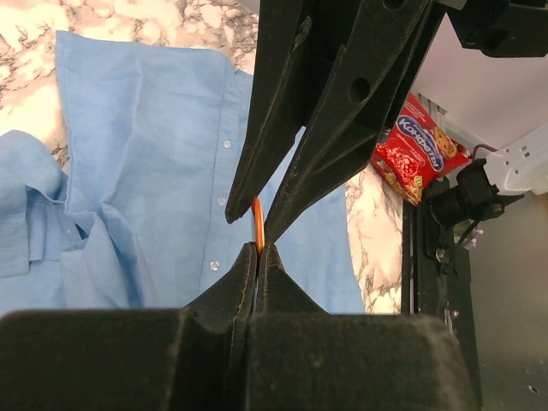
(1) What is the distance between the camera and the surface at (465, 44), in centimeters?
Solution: 20.3 cm
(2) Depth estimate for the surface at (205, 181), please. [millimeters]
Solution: 434 mm
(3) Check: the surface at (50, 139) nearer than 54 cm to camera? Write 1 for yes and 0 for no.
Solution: 1
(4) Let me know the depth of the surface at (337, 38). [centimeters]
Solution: 14.8 cm
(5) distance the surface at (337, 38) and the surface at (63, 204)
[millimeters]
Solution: 299 mm
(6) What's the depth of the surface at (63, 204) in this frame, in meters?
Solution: 0.321 m
